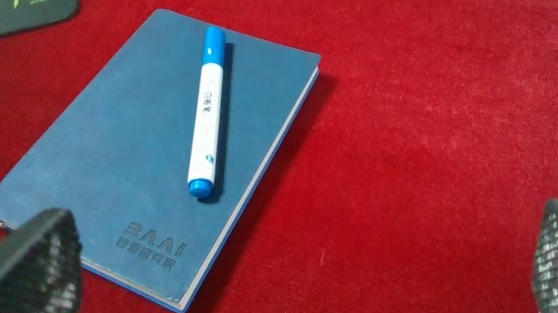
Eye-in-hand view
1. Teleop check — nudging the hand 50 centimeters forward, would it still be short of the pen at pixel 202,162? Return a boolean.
False
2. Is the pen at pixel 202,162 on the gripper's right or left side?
left
